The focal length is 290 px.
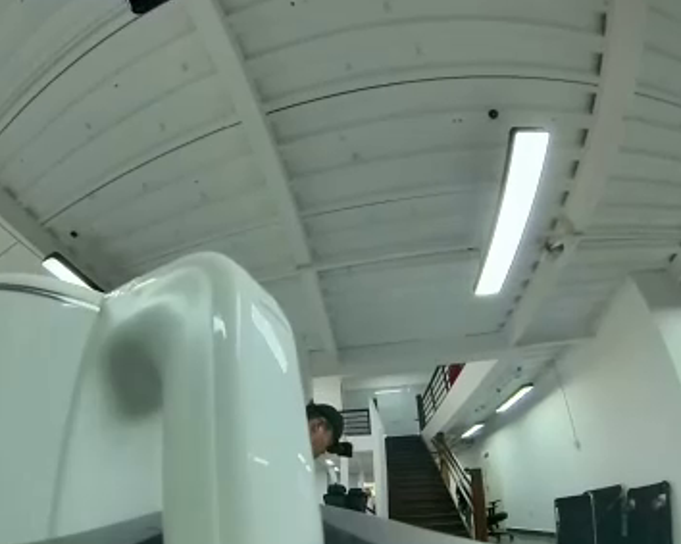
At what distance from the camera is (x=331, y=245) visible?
2.118 metres

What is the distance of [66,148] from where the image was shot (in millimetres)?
1258

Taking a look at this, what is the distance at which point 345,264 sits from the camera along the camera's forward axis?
2.204 meters

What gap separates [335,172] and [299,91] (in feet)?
1.593

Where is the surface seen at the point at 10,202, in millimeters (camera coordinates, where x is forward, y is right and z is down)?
(1274, -2196, -696)

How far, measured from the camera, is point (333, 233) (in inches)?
80.84

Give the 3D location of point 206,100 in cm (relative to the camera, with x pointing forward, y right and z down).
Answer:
(133.4, -60.6, -89.7)

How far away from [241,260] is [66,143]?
4.613 ft

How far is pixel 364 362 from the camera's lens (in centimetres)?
309.2

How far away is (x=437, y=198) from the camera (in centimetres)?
191.7

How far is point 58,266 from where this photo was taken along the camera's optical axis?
4.593ft

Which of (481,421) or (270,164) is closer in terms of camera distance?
(270,164)

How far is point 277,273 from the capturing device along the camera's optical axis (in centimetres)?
227.4

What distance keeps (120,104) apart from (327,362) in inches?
113.30

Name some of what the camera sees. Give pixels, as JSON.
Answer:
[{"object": "handle", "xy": [226, 498]}]

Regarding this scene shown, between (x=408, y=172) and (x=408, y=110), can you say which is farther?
(x=408, y=172)

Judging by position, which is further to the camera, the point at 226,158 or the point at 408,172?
the point at 408,172

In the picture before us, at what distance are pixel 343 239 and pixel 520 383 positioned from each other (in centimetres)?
367.0
